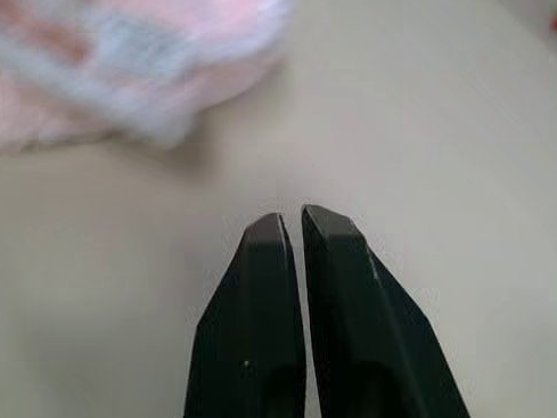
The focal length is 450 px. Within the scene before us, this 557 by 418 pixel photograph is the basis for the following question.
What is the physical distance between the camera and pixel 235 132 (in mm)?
169

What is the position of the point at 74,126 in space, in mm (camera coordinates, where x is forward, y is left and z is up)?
(141, 66, 27)

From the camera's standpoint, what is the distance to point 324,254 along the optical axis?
7.5cm

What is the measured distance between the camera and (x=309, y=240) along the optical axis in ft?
0.28

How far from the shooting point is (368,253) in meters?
0.07

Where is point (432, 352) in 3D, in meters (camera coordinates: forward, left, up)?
(0.064, -0.021, -0.020)

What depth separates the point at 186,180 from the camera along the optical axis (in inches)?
5.95

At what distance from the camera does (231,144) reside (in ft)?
0.54

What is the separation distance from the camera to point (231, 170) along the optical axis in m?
0.16

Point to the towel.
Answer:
(98, 25)

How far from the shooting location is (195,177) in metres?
0.15
